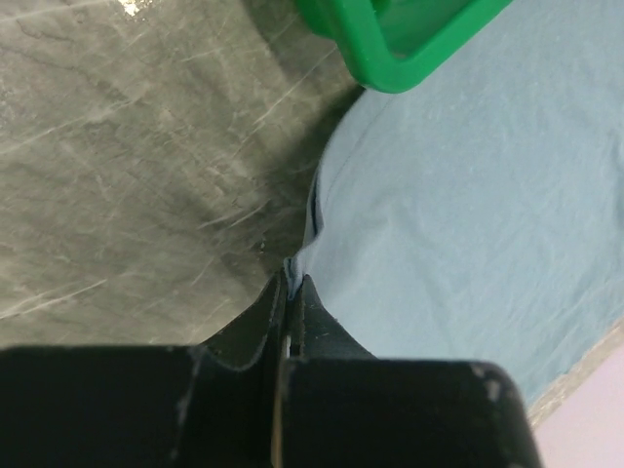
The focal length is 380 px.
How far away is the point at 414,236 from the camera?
264 mm

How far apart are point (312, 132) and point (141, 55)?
0.085 meters

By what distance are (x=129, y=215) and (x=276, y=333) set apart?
11.5 cm

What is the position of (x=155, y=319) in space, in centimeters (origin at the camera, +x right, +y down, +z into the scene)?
(-8.3, 4.4, 20.3)

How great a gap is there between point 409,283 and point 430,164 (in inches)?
3.63

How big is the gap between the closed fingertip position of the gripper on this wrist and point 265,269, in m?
0.078

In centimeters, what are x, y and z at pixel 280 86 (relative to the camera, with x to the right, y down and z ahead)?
(-1.4, -7.0, 17.6)

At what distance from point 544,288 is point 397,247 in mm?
258

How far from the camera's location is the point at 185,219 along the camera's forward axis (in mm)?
185

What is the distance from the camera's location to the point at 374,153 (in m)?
0.213

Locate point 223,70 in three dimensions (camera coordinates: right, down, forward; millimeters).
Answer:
(-37, -70, 161)

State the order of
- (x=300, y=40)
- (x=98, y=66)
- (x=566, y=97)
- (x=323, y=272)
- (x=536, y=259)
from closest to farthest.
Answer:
(x=98, y=66), (x=300, y=40), (x=323, y=272), (x=566, y=97), (x=536, y=259)

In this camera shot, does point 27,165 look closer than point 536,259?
Yes

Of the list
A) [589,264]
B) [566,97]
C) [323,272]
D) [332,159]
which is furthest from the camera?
[589,264]

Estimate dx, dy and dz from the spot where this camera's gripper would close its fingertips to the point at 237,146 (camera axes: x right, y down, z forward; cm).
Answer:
(-2.9, -6.0, 3.1)

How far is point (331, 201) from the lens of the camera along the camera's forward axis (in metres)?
0.212

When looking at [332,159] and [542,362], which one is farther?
[542,362]

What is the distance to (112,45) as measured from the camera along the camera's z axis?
13.8cm

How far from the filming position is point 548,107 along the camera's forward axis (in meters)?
0.268

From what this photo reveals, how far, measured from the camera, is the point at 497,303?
0.376 m

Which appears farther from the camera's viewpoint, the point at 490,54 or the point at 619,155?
the point at 619,155

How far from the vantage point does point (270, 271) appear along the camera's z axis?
0.226m

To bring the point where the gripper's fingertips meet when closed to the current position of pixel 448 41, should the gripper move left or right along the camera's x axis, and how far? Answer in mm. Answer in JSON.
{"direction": "right", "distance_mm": 55}

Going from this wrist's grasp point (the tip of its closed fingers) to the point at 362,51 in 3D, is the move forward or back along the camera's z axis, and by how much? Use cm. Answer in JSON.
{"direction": "back", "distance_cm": 2.9}

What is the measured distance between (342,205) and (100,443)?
0.195 meters

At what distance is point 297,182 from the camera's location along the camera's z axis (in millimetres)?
206

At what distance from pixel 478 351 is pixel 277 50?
1.231 feet
